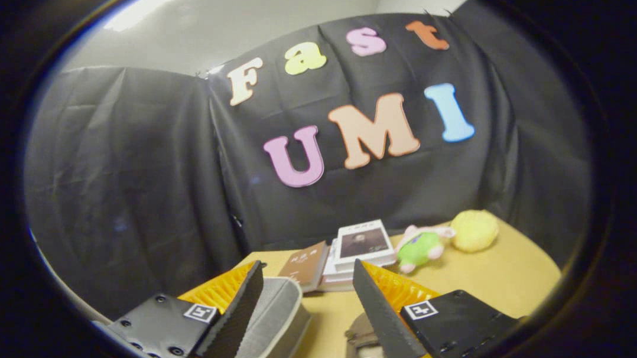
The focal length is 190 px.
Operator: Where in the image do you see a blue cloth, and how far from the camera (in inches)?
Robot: no blue cloth in this image
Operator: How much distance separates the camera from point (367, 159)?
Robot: 33.1 in
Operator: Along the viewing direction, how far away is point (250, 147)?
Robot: 40.2 in
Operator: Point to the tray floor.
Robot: not in the image
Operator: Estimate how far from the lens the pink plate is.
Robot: no pink plate visible
